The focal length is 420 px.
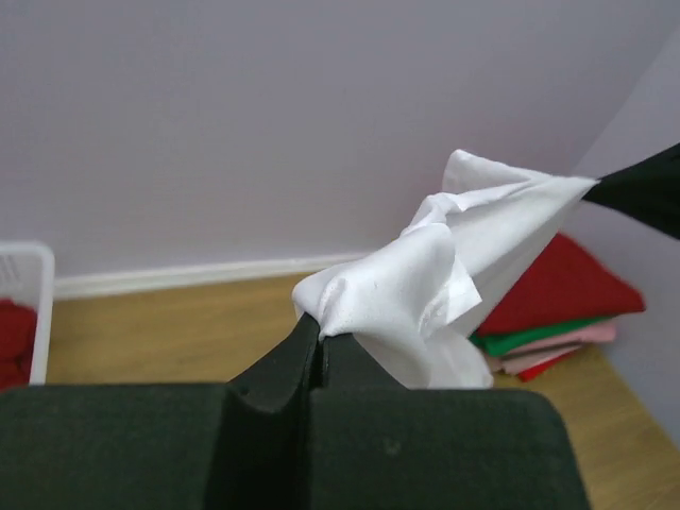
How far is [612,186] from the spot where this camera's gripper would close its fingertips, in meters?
0.287

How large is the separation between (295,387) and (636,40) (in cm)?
82.9

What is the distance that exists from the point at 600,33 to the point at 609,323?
1.524 ft

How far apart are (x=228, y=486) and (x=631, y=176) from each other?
0.363 metres

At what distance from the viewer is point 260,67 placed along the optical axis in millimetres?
503

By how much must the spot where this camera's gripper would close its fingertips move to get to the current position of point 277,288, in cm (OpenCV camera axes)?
(-10.8, 3.1, 58.5)

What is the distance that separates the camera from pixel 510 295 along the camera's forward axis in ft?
2.212

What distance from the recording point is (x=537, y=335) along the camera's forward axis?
66.6cm

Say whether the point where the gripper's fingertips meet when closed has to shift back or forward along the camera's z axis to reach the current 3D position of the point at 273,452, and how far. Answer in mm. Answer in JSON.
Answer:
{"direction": "back", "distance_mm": 97}

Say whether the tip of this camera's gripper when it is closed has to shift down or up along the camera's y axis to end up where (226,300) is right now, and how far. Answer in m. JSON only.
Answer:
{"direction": "down", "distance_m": 0.048}

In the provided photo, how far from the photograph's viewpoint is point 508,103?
66.5 cm

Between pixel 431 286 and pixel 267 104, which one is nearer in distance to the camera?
pixel 431 286

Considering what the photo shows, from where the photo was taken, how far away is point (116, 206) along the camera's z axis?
23.00 inches

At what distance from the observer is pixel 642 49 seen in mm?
665

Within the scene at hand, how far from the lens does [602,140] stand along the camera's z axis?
31.02 inches

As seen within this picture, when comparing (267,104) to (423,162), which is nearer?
(267,104)

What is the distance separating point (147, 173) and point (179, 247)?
151 mm

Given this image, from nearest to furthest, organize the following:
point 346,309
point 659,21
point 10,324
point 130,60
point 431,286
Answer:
point 346,309, point 431,286, point 130,60, point 10,324, point 659,21

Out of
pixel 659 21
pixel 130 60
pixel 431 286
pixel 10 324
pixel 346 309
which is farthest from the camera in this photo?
pixel 659 21

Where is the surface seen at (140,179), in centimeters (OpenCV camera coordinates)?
(-27.6, -11.1, 56.5)

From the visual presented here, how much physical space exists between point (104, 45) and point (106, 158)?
14.4 centimetres

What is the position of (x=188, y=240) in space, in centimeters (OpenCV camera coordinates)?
(-25.0, -3.1, 67.4)

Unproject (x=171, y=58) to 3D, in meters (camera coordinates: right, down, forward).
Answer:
(-0.193, -0.226, 0.464)

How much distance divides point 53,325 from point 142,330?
0.399 ft

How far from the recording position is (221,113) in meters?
0.530

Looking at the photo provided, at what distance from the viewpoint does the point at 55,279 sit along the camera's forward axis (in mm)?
633

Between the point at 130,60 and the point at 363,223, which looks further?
the point at 363,223
